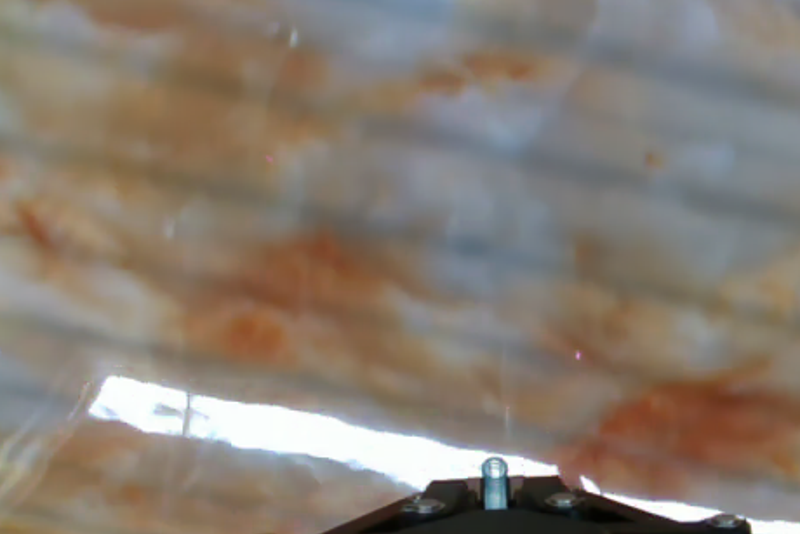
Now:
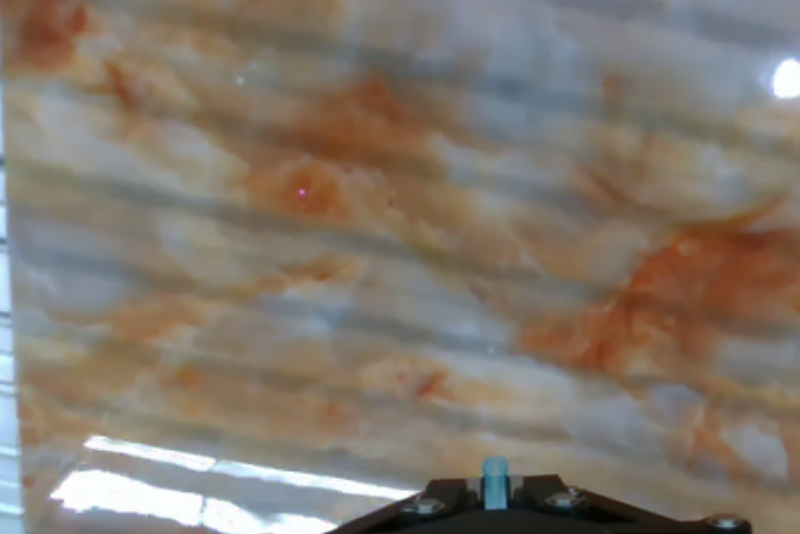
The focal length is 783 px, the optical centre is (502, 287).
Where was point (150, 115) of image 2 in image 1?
[71, 258]
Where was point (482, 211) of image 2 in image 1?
[442, 361]
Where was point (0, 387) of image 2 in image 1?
out of view
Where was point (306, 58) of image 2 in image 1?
[243, 210]
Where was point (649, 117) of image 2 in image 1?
[626, 282]
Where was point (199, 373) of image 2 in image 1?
[146, 491]
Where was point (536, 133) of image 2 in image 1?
[501, 292]
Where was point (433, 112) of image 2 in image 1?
[388, 267]
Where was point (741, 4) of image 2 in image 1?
[733, 180]
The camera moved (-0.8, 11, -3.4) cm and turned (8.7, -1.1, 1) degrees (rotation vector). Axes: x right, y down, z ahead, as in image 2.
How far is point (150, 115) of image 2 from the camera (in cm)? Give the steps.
In image 1: (71, 258)
Lens distortion: small
Without the rotation = (71, 258) rotated by (-8.7, 1.1, -1) degrees = (88, 384)
Parallax in y = 384 - 115 = 269 px
Pixels from centre = 384 - 287 = 97 px
Depth = (focal length * move down - pixels from centre * move ahead) / parallax = (783 * 11 - 97 * (-3.4)) / 269 = (8613 - (-329.8)) / 269 = 8942.8 / 269 = 33.2 cm
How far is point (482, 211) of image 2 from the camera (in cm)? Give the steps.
In image 1: (442, 361)
Lens distortion: small
Without the rotation = (442, 361) rotated by (-8.7, 1.1, -1) degrees = (458, 484)
Parallax in y = 484 - 211 = 273 px
Pixels from centre = 484 - 287 = 197 px
Depth = (focal length * move down - pixels from centre * move ahead) / parallax = (783 * 11 - 197 * (-3.4)) / 273 = (8613 - (-669.8)) / 273 = 9282.8 / 273 = 34.0 cm
